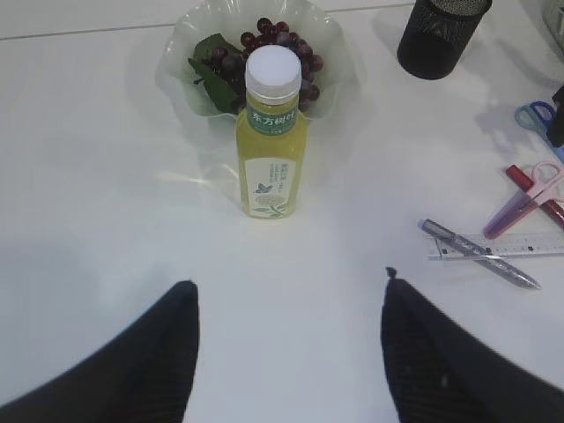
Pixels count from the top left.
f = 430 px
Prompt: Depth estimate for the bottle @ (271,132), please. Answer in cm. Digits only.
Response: 34

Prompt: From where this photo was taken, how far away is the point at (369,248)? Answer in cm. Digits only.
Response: 46

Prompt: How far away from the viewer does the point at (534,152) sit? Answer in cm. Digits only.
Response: 53

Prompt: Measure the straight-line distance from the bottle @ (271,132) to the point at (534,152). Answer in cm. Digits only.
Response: 37

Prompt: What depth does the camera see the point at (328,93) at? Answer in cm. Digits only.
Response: 50

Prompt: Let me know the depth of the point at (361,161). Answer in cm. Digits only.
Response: 51

